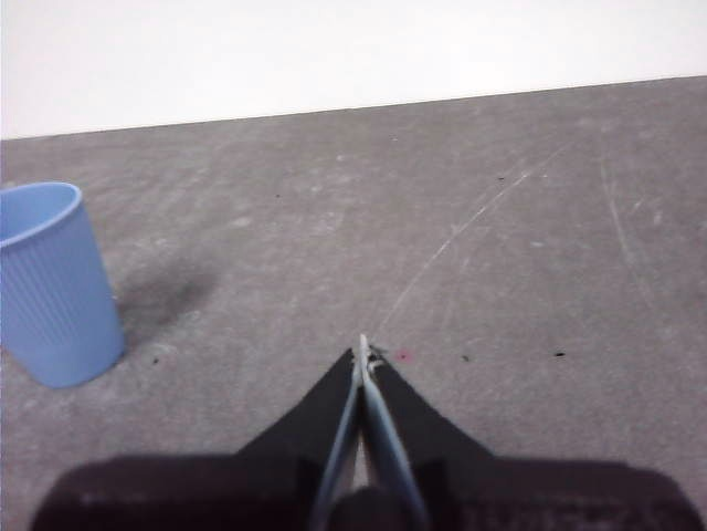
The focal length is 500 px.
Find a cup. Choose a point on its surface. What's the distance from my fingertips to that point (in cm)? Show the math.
Where the fingertips would meet: at (361, 360), depth ≈ 13.4 cm
Cup: at (49, 285), depth ≈ 26.7 cm
Forward = object depth - fingertip depth = 26.7 - 13.4 = 13.3 cm
Right of the fingertips ≈ -16.7 cm
Down from the fingertips ≈ -1.4 cm
Distance = √(forward² + right² + down²) = √(13.3² + (-16.7)² + (-1.4)²) = 21.4 cm
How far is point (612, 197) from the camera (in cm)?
42.1
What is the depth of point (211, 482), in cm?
5.3
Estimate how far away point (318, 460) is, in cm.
7.5
